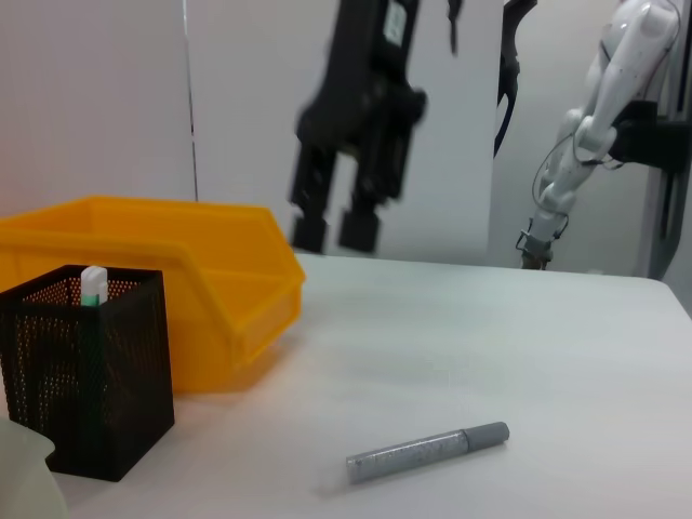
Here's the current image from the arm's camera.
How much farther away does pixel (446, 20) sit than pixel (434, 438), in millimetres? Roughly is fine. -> 396 millimeters
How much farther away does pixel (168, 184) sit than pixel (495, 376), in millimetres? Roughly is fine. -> 325 millimeters
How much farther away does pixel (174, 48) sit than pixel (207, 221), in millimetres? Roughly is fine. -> 262 millimeters
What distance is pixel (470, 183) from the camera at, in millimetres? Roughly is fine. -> 861 millimeters
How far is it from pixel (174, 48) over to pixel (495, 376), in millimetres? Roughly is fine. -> 592 millimeters
